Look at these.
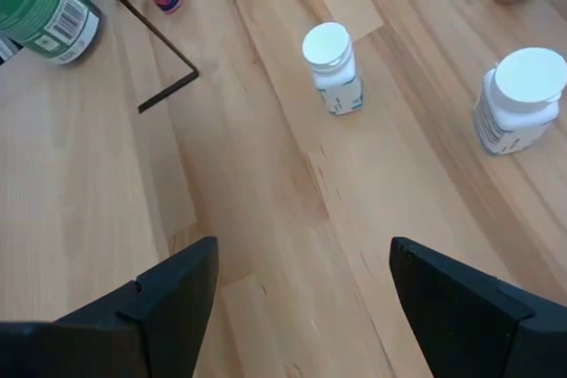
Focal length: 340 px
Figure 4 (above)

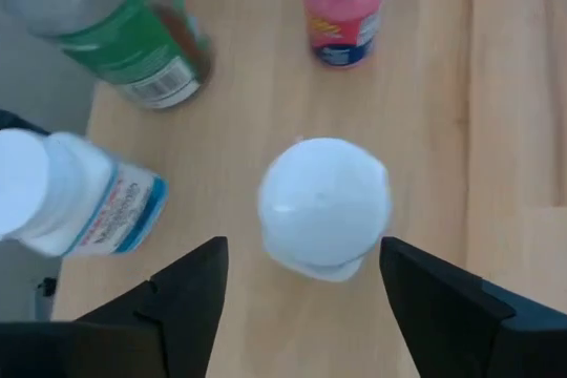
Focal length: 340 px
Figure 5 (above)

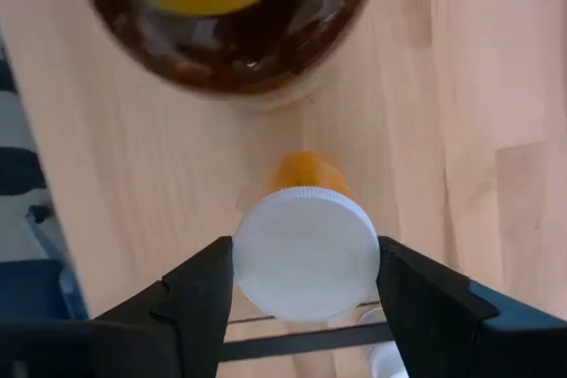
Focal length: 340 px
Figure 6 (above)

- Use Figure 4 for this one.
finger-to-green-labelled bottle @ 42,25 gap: 28.5 cm
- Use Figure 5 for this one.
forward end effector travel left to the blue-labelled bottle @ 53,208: 1.7 cm
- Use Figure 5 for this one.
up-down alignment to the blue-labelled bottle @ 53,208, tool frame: Up 0.7 cm
